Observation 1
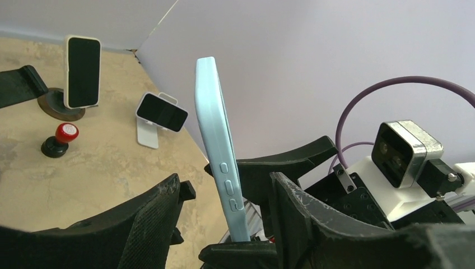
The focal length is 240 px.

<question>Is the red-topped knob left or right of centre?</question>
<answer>Left</answer>
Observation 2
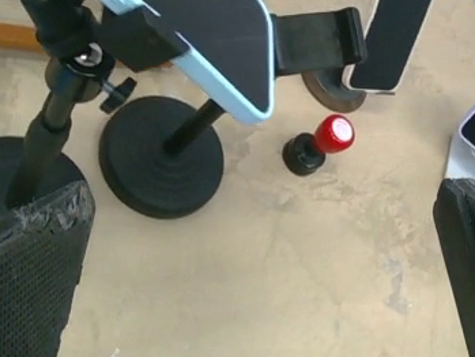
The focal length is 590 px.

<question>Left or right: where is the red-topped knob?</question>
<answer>Right</answer>
